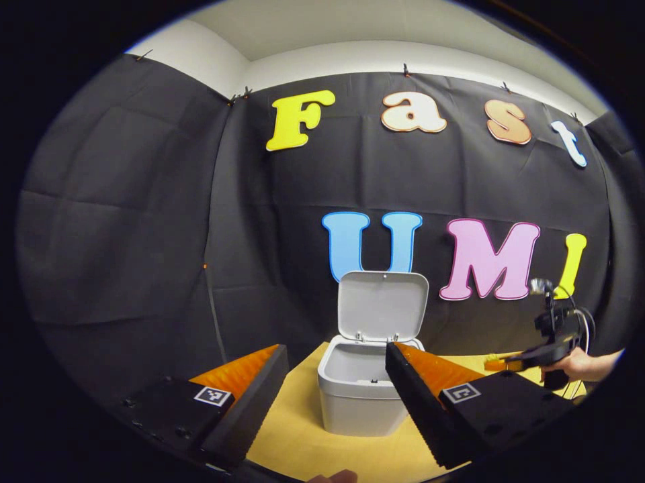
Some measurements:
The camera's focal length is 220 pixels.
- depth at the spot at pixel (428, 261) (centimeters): 64.2
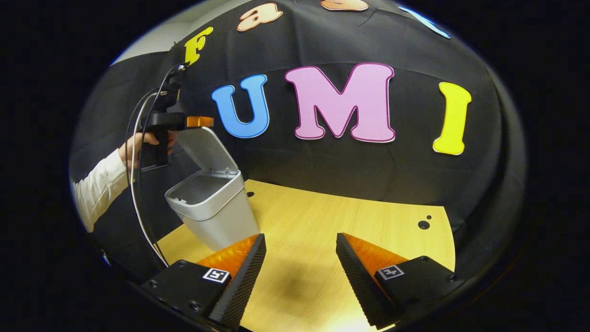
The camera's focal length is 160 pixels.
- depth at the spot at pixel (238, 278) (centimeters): 6.5
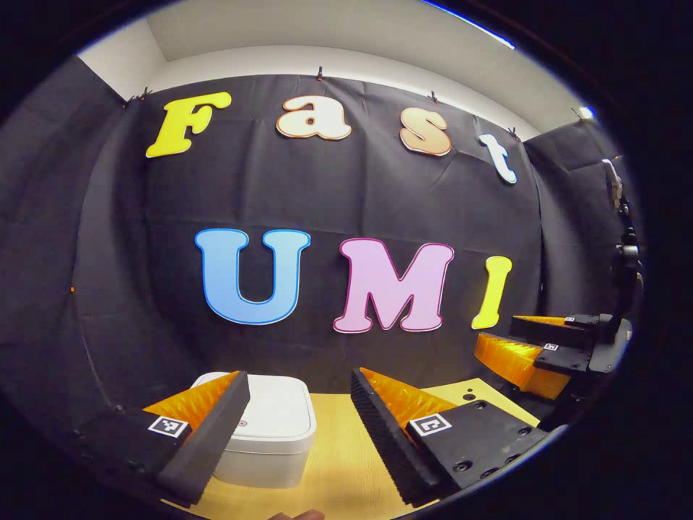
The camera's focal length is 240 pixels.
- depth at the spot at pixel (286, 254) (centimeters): 61.9
